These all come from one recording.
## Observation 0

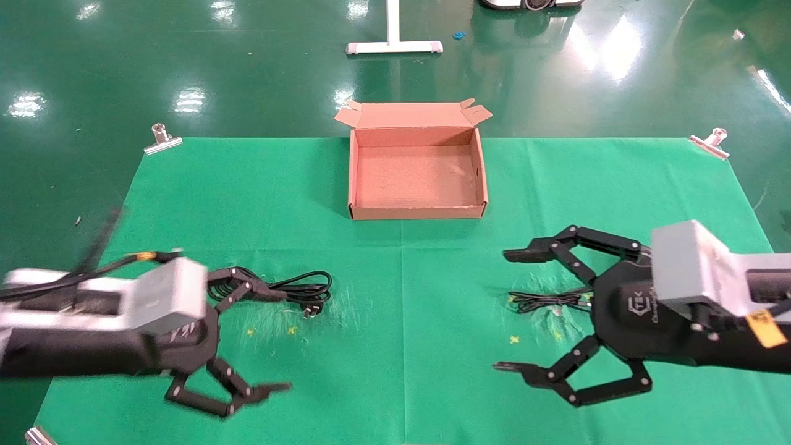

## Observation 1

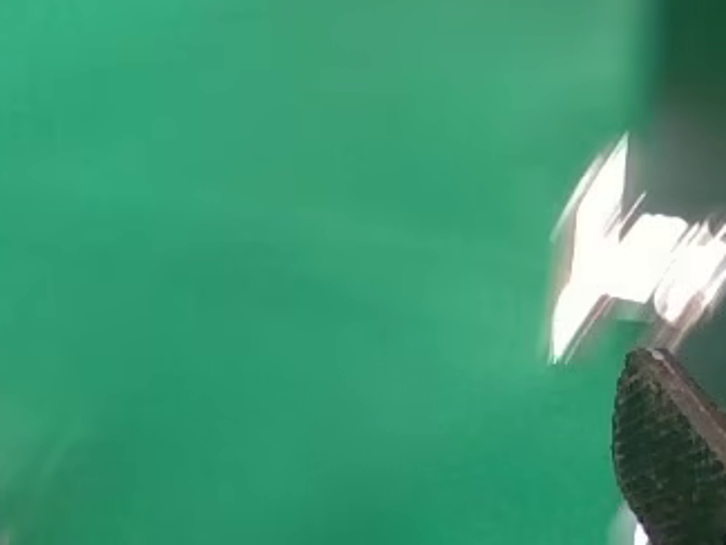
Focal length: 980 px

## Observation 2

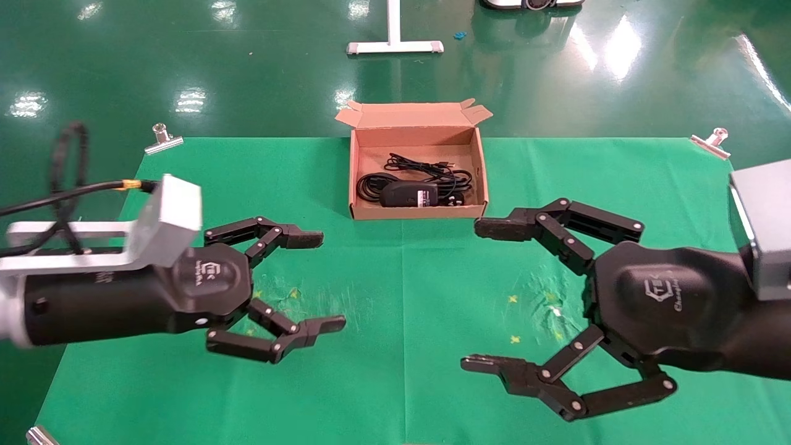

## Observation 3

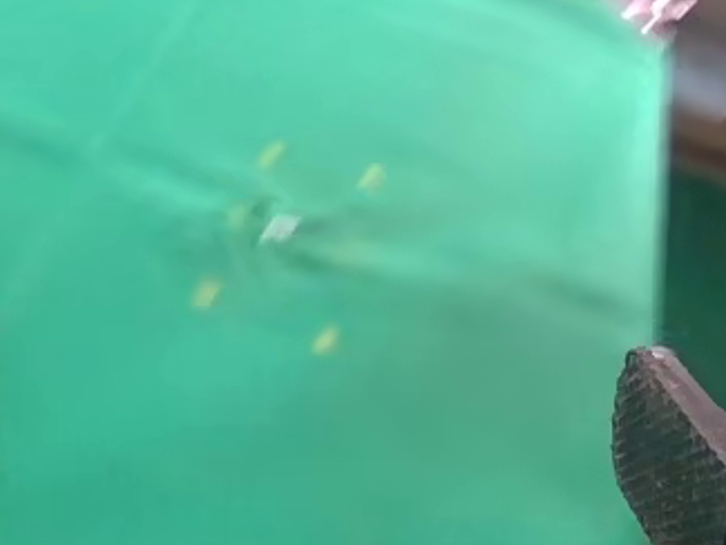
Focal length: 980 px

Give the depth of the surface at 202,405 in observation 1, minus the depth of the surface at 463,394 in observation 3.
-8.0 in

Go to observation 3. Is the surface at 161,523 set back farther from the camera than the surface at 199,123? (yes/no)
no

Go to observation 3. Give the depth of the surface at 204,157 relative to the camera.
22.8 in

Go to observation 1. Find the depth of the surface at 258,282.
12.2 in

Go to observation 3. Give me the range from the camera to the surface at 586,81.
28.7 in

